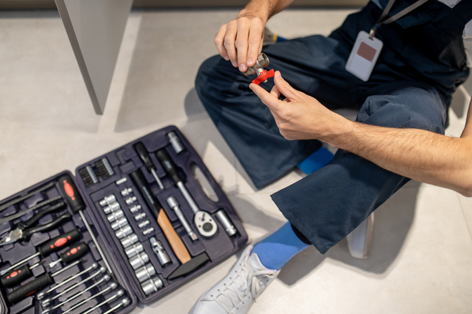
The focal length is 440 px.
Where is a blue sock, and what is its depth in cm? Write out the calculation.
Location: (279, 247)
Edges: (260, 259), (297, 236)
Size in the image = √((297 − 260)² + (259 − 236)²) = 44 px
Physical size ≈ 7.8 cm
Depth = focal length × physical size / size in the image = 440 × 7.8 / 44 = 78.0 cm
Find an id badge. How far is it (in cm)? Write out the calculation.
Location: (363, 56)
Edges: (357, 77), (368, 34)
Size in the image = √((368 − 357)² + (77 − 34)²) = 44 px
Physical size ≈ 8.7 cm
Depth = focal length × physical size / size in the image = 440 × 8.7 / 44 = 87.0 cm
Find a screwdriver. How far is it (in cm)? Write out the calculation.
Location: (79, 208)
Edges: (63, 176), (112, 275)
Size in the image = √((112 − 63)² + (275 − 176)²) = 110 px
Physical size ≈ 22.2 cm
Depth = focal length × physical size / size in the image = 440 × 22.2 / 110 = 88.8 cm
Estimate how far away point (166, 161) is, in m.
0.934
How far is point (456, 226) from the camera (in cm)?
96.3
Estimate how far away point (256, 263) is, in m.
0.809
